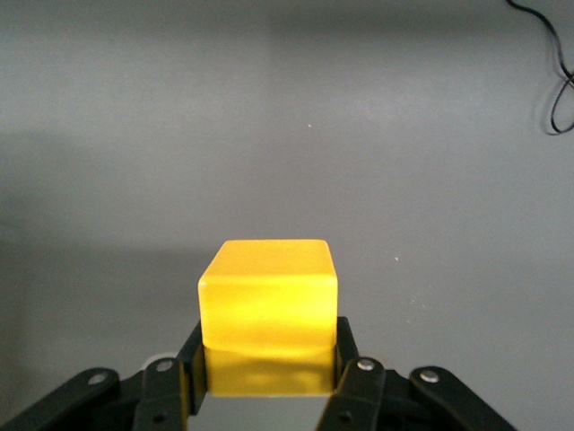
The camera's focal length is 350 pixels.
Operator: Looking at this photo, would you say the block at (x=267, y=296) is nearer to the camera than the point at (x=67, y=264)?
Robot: yes
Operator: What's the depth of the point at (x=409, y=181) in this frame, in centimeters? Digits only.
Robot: 50.6
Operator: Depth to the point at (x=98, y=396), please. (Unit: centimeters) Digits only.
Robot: 10.1
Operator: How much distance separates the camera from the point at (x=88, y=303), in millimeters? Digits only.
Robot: 578
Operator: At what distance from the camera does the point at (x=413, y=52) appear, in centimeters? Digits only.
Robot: 47.7
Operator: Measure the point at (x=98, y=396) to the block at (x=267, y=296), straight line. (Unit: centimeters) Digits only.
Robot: 5.9
